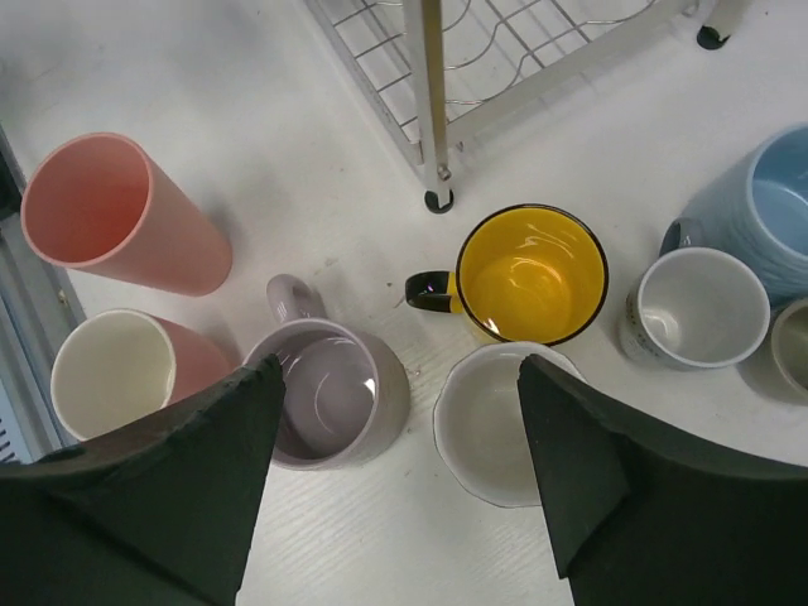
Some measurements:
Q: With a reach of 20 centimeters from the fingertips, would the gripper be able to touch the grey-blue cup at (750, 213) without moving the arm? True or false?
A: False
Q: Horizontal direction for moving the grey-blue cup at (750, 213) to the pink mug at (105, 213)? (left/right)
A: Left
